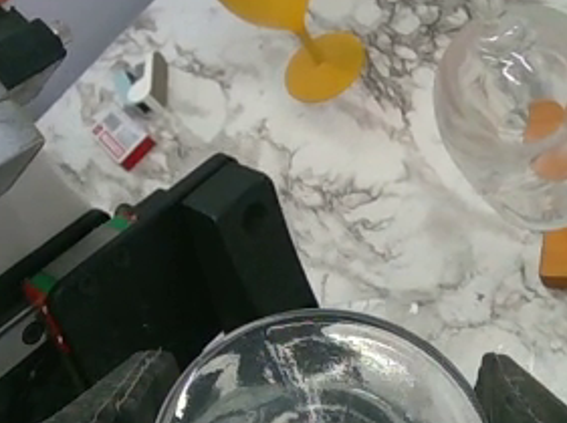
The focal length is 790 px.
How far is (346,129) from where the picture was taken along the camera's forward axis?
0.647 m

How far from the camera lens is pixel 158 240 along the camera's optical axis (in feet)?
0.626

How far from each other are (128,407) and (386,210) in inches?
19.23

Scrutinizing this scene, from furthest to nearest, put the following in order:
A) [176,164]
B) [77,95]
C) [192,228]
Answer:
[77,95] → [176,164] → [192,228]

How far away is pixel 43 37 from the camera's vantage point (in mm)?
150

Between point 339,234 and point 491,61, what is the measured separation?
1.107 feet

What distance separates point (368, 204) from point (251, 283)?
1.347 ft

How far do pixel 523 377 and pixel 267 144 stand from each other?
569 millimetres

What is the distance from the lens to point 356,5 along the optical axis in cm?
71.4

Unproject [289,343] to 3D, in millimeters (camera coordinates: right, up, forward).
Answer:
(1, -22, 131)

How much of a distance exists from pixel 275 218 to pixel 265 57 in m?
0.556

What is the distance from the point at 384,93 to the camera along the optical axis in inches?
25.45

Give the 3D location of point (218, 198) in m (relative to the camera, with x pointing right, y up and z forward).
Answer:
(-0.015, 0.003, 0.189)

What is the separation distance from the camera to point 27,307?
17.9cm

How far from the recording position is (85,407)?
0.112 m

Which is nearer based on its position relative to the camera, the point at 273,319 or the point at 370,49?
the point at 273,319

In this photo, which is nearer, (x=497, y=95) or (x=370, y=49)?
(x=497, y=95)

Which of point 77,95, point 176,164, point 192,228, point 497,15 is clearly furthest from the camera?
point 77,95

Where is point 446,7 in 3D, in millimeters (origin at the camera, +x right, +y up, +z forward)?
(137, 170, 662)

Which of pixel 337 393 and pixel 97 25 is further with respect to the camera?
pixel 97 25

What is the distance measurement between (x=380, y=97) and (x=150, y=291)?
48.1 cm

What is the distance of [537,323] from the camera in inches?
19.28

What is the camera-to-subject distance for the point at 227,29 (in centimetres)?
78.2
